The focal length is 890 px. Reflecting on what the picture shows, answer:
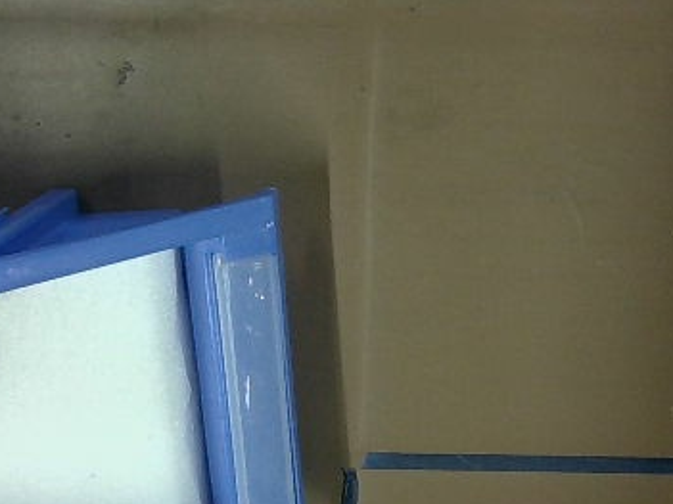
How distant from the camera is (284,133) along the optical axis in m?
0.44

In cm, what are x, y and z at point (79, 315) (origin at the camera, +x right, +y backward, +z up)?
(-12.3, -42.7, -3.0)

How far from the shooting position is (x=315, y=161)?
1.452 ft

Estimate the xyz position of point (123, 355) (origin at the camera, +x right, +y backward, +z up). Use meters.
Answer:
(-0.103, -0.433, -0.050)

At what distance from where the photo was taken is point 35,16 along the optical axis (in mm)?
424

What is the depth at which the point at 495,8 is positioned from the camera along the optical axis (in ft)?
1.38

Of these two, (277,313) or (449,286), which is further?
(449,286)

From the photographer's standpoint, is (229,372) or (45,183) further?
(45,183)

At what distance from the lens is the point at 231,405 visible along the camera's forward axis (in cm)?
38.8

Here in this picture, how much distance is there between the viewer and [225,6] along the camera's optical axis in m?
0.42

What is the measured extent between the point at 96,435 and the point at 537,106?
0.894ft

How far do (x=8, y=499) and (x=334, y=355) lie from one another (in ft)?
0.59

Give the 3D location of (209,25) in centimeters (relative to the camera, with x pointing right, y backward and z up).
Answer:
(-6.1, -42.4, 10.8)

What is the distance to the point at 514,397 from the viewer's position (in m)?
0.48

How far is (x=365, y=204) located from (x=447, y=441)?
5.55 inches

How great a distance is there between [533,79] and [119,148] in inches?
8.14

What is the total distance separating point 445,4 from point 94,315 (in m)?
0.22

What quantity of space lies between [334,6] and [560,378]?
22.7cm

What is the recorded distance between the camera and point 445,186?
44.5 cm

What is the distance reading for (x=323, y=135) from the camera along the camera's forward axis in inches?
17.27
